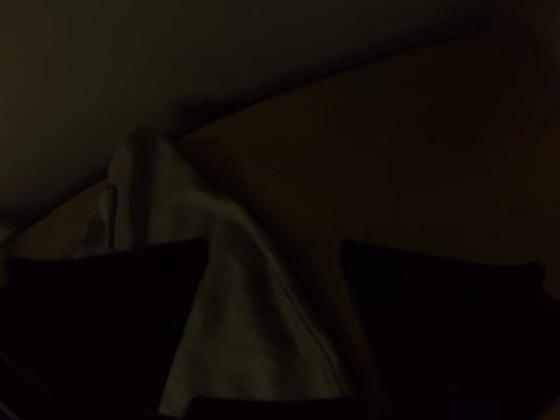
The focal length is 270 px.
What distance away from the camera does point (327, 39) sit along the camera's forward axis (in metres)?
0.19

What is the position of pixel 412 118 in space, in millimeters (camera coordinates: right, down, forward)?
(92, -60, 159)

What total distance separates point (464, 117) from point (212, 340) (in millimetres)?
236

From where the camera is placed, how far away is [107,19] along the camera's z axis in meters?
0.11

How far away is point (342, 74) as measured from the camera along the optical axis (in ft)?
0.59

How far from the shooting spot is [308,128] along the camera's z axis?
17.8 cm

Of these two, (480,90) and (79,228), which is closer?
(480,90)

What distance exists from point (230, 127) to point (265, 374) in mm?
179

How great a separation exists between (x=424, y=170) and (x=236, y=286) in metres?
0.14

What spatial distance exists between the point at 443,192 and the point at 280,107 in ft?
0.42

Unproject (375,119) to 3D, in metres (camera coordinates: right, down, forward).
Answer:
(0.065, -0.060, 0.166)

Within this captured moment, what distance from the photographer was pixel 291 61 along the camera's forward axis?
0.672ft

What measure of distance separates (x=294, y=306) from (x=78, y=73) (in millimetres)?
227

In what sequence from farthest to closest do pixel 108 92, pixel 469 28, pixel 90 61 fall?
pixel 469 28 > pixel 108 92 > pixel 90 61

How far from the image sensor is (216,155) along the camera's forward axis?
0.634 ft

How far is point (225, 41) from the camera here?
16.7cm

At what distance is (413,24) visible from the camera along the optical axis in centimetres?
18.4

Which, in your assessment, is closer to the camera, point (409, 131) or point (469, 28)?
point (409, 131)

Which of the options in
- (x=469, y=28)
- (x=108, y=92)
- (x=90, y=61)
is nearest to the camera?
(x=90, y=61)

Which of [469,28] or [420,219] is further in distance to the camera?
[469,28]

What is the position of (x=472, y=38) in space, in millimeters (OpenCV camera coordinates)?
(174, -144, 153)

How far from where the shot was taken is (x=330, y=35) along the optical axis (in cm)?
18.6

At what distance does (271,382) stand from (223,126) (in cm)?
19.0
